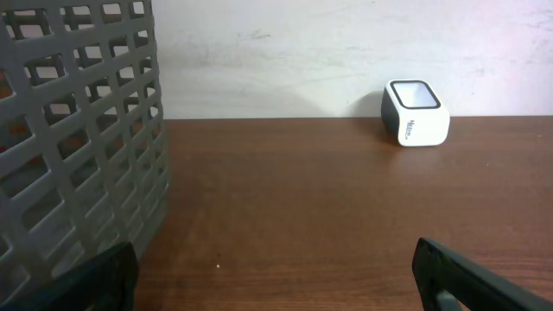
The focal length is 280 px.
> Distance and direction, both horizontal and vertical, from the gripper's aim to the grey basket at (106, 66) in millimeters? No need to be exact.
Move 116 mm to the left and 44 mm up to align with the grey basket at (106, 66).
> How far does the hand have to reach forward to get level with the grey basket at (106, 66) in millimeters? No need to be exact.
About 127 mm, forward only.
